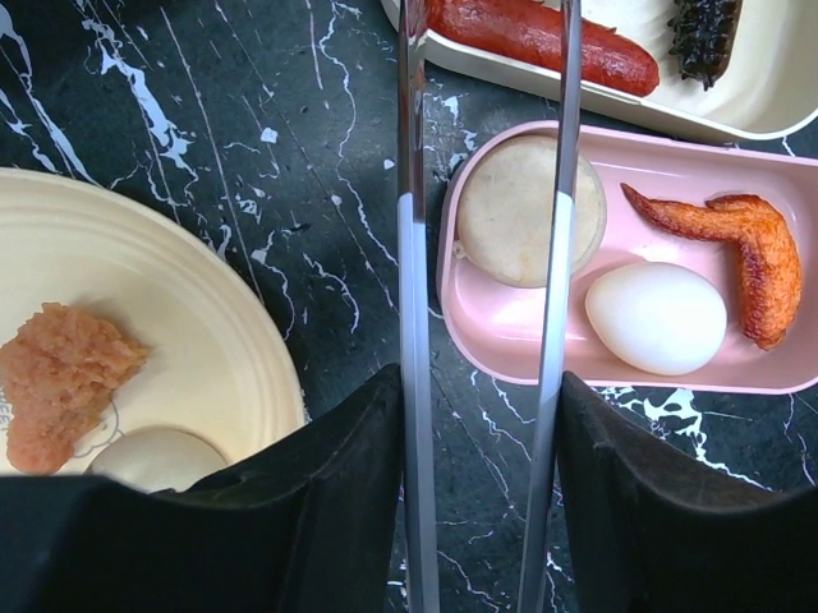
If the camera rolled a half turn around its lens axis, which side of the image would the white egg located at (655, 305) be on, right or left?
Left
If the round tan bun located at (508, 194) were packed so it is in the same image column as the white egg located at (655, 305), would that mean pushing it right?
Yes
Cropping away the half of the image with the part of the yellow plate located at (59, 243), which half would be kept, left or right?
Right
